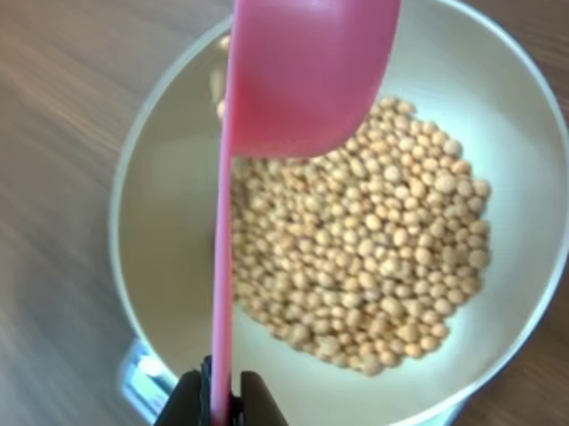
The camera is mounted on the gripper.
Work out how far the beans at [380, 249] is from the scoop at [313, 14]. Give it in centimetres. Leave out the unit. 14.2
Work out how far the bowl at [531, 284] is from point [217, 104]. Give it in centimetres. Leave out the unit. 15.1
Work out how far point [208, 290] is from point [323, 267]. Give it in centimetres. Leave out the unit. 5.6
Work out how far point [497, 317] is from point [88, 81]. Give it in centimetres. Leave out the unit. 32.8
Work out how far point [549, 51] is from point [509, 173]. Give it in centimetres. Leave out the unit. 9.8
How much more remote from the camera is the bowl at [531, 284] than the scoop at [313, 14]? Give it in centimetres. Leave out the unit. 6.9
